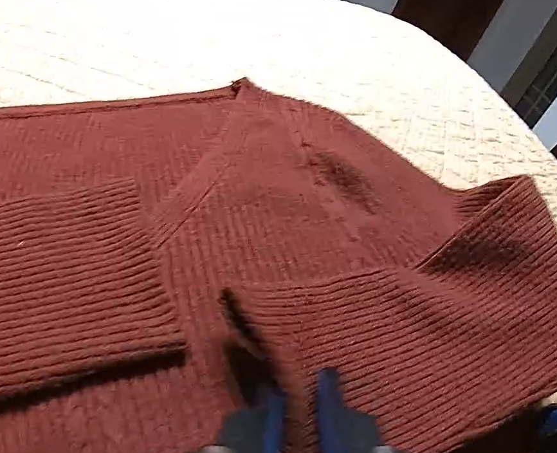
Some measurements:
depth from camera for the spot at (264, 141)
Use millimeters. roughly 202 millimeters
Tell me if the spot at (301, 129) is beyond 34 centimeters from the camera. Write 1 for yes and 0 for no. 0
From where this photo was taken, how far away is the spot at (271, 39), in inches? roughly 12.5 inches
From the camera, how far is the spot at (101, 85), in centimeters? roughly 21.7 centimeters
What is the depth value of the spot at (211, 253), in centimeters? roughly 14.9 centimeters
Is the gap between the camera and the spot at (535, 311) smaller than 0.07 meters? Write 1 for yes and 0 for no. 0
